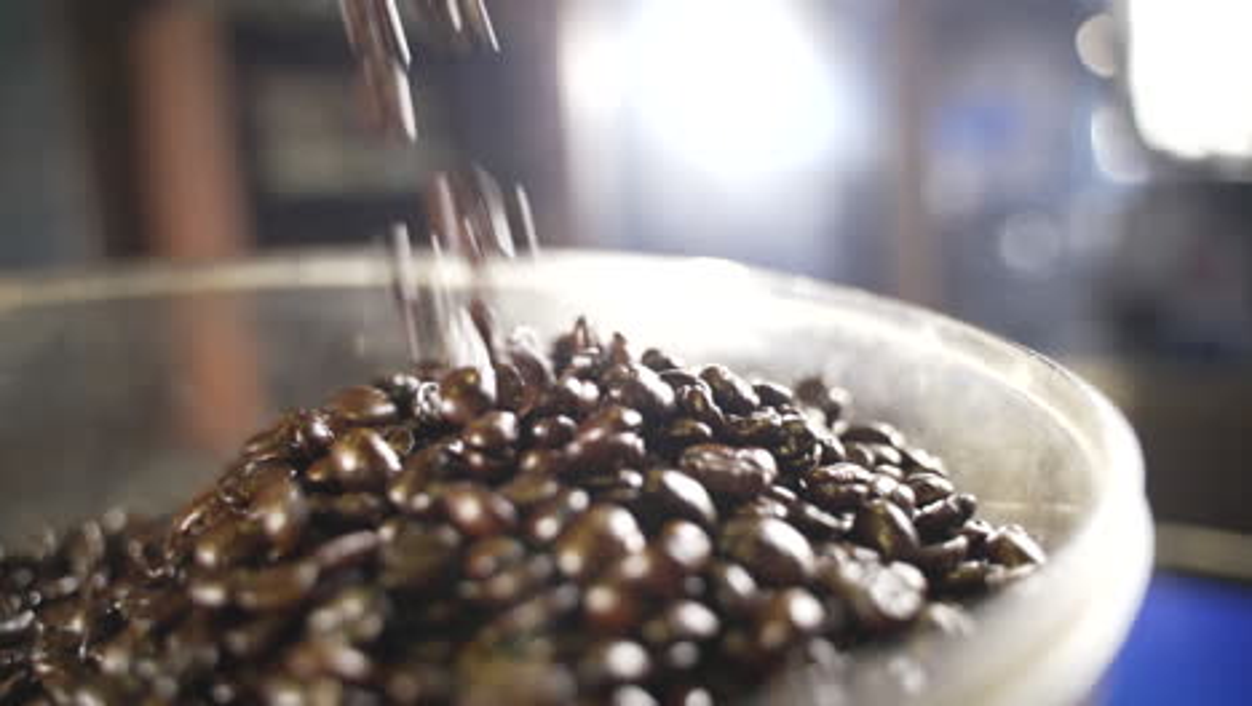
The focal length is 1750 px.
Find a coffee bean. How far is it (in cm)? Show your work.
Position in the image: (769, 549)
Edges: (723, 528), (811, 570)
Apparent span = √((811 - 723)² + (570 - 528)²) = 98 px
Actual span ≈ 1.0 cm
Depth = focal length · actual span / apparent span = 1750 · 1.0 / 98 = 17.9 cm
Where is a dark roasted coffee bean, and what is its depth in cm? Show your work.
Position in the image: (876, 592)
Edges: (817, 576), (921, 605)
Apparent span = √((921 - 817)² + (605 - 576)²) = 108 px
Actual span ≈ 1.1 cm
Depth = focal length · actual span / apparent span = 1750 · 1.1 / 108 = 17.8 cm
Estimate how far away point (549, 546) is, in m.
0.178
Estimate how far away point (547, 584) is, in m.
0.173
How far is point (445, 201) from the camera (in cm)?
23.4
